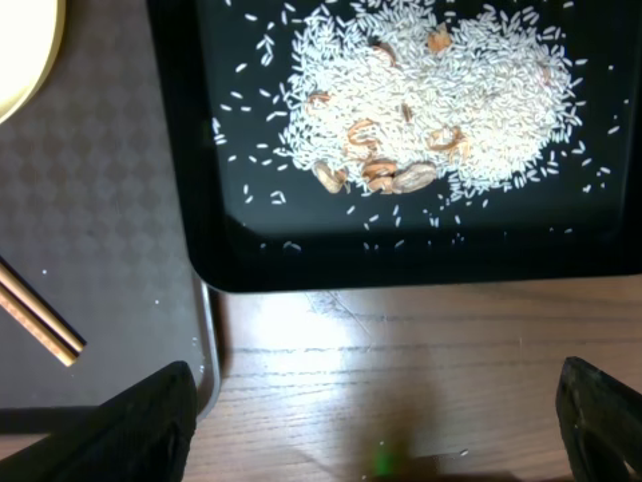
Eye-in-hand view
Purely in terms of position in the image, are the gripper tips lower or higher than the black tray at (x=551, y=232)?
In the image, the gripper tips appear lower than the black tray at (x=551, y=232).

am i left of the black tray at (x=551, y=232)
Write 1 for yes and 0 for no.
1

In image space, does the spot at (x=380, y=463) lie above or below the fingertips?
In the picture, the spot at (x=380, y=463) is below the fingertips.

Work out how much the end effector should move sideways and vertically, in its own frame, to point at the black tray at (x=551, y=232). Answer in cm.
To line the gripper up with the black tray at (x=551, y=232) in its own frame, it should move 11.5 cm to the right and 3.9 cm down.

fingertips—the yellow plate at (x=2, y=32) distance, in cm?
Around 29.0 cm to the yellow plate at (x=2, y=32).

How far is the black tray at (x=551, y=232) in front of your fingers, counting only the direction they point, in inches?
The black tray at (x=551, y=232): 7.1 in.

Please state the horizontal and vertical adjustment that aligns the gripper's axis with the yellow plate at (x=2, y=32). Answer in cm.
The gripper should go 20.4 cm to the left and 7.6 cm up.

